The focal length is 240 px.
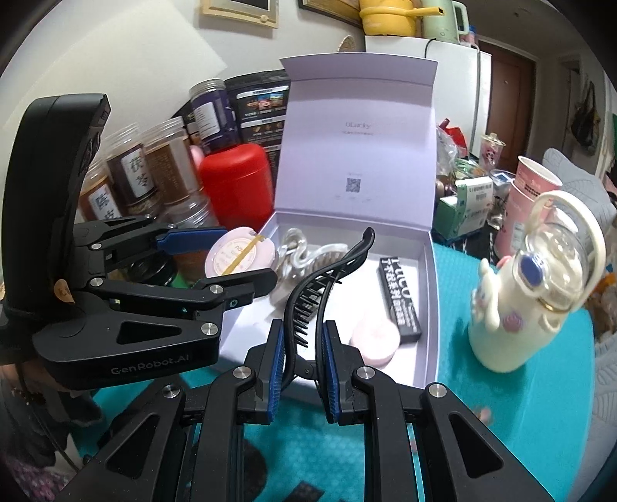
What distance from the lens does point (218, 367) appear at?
0.719ft

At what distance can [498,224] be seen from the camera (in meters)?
0.367

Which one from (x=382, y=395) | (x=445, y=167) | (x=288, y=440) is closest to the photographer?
(x=382, y=395)

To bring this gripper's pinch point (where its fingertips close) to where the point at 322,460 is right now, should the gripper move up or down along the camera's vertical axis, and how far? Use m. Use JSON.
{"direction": "down", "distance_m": 0.138}

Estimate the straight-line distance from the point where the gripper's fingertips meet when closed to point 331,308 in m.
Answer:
0.150

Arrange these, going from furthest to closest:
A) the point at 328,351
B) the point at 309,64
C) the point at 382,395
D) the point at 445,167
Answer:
the point at 445,167 → the point at 309,64 → the point at 328,351 → the point at 382,395

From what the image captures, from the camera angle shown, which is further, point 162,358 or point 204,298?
point 204,298

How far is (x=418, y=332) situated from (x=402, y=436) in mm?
197

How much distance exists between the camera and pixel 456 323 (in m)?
0.239

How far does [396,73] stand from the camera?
0.773ft

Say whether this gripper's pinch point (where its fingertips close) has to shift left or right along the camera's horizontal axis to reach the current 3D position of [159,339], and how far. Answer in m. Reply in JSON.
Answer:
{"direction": "left", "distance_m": 0.054}

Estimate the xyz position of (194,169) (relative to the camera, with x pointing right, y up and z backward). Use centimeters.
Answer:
(-13.5, 11.5, -25.3)

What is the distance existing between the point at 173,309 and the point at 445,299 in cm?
29.8

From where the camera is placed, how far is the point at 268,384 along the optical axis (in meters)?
0.069

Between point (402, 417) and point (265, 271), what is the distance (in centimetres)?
10.8

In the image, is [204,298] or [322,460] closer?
[204,298]

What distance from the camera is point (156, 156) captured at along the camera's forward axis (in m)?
0.215

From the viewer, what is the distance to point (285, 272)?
0.292m

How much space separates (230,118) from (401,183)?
25.9 cm

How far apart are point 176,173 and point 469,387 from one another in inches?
15.99

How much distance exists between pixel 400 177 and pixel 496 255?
0.241m

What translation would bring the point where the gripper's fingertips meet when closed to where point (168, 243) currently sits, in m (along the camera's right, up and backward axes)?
(-0.095, 0.050, -0.017)

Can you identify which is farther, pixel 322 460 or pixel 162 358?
pixel 322 460

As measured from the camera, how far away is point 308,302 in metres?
0.126

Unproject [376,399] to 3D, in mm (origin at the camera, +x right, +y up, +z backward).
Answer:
(22, -41, -60)

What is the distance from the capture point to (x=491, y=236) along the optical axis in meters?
0.355

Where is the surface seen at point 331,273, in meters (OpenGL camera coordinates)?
(0.016, -0.006, -0.136)
